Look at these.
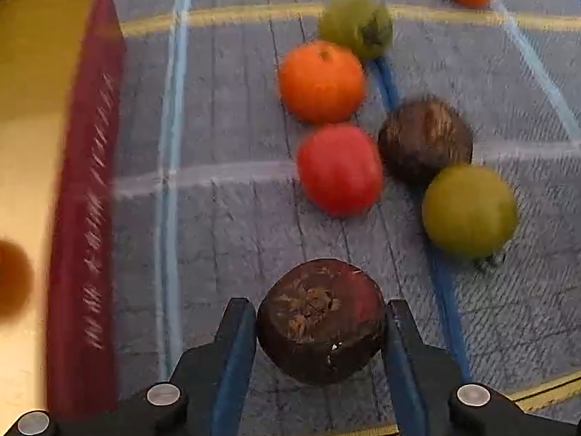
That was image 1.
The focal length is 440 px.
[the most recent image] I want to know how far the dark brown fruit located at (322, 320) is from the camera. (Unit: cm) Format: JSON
{"value_cm": 11.1}
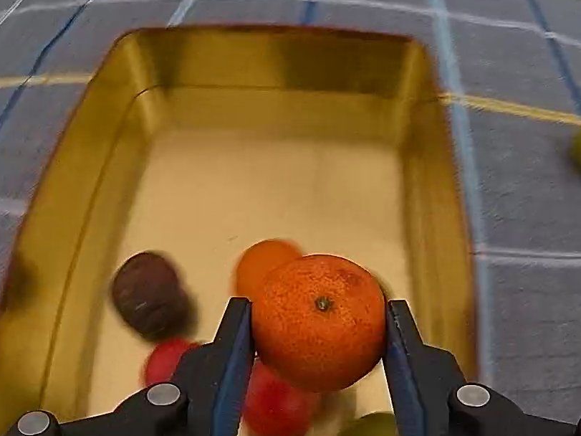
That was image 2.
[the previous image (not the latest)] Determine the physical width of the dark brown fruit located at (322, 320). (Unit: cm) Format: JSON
{"value_cm": 3.6}
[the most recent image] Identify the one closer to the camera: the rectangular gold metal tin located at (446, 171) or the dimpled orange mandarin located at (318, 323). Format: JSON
{"value": "dimpled orange mandarin"}
